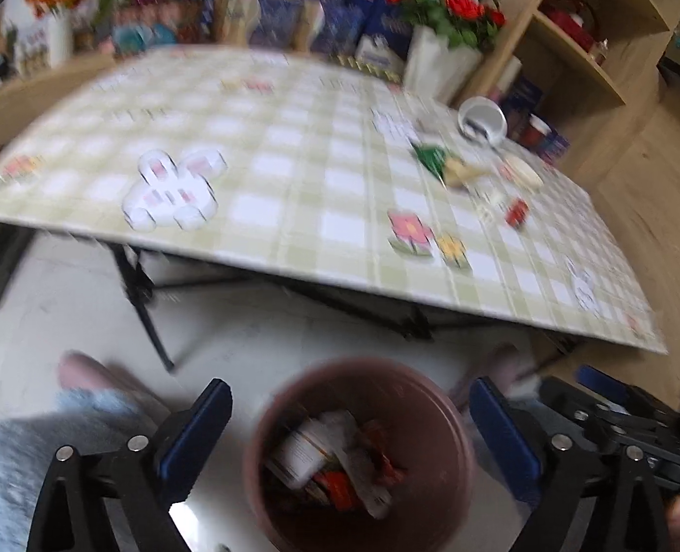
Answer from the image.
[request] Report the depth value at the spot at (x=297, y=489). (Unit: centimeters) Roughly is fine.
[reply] roughly 35 centimeters
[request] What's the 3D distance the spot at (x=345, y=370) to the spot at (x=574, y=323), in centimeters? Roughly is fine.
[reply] roughly 27 centimeters
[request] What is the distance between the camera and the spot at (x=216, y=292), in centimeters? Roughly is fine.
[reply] roughly 71 centimeters
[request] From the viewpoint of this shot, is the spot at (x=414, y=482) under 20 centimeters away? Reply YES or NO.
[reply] NO
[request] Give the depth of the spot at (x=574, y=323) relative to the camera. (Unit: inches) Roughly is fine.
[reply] roughly 10 inches
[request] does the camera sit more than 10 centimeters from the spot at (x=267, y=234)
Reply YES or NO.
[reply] YES
